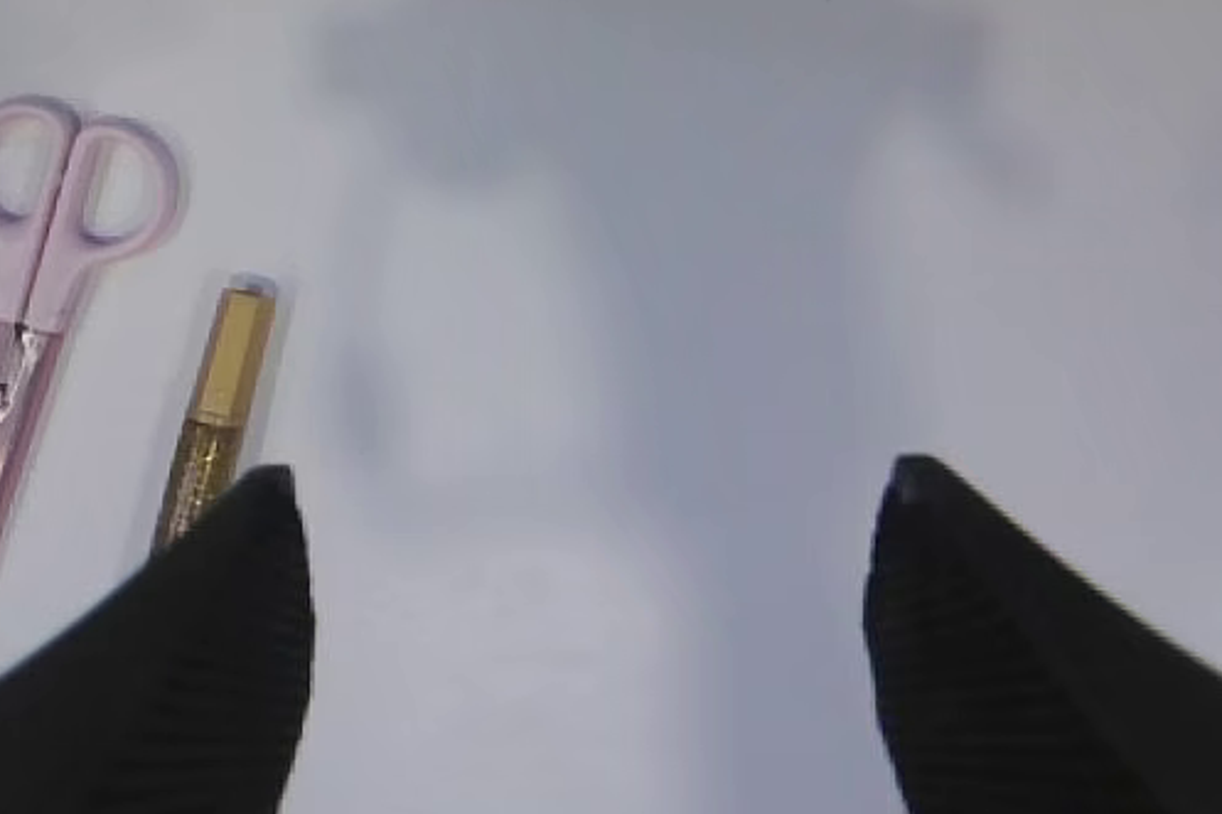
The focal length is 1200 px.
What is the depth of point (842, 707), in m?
0.306
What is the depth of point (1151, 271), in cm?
30.8
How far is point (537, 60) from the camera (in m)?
0.306
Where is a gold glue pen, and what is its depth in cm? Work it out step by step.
Pixel: (242, 323)
Edges: (188, 410), (245, 425)
Size in the image = √((245 − 188)² + (425 − 410)²) = 59 px
Physical size ≈ 1.4 cm
Distance = focal length × physical size ÷ size in the image = 1200 × 1.4 ÷ 59 = 28.5 cm
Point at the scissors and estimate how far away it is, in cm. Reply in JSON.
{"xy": [45, 252], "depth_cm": 29.9}
